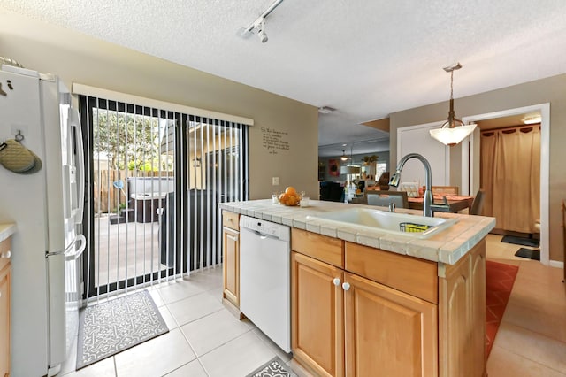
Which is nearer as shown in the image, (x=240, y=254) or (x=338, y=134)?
(x=240, y=254)

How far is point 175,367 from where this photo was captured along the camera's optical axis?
54.8 inches

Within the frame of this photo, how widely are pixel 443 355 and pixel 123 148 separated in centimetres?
271

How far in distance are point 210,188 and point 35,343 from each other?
6.10 ft

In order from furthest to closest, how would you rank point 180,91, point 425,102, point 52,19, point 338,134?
point 338,134 > point 425,102 > point 180,91 > point 52,19

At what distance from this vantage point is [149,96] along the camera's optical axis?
2389 millimetres

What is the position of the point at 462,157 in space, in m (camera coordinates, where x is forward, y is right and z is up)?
(3.74, 2.94, 0.50)

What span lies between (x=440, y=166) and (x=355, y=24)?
314 centimetres

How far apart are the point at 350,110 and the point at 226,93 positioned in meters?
2.39

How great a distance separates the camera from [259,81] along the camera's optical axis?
119 inches

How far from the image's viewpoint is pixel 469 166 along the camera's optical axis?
3.74 m

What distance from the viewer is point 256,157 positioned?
328 cm

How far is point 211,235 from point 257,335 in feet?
4.85

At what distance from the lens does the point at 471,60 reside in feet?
8.16

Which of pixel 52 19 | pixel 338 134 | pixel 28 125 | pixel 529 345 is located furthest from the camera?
pixel 338 134

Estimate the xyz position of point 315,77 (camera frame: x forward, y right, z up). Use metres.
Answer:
(2.90, 0.41, 1.41)

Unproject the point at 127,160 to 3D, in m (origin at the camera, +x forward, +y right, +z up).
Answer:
(2.22, -1.51, 0.27)

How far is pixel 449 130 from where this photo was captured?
112 inches

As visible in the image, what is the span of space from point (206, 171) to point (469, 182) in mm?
4098

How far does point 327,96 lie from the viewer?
3582 mm

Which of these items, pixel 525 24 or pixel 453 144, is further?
pixel 453 144

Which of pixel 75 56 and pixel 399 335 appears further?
pixel 75 56

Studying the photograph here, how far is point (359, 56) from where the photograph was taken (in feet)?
7.85
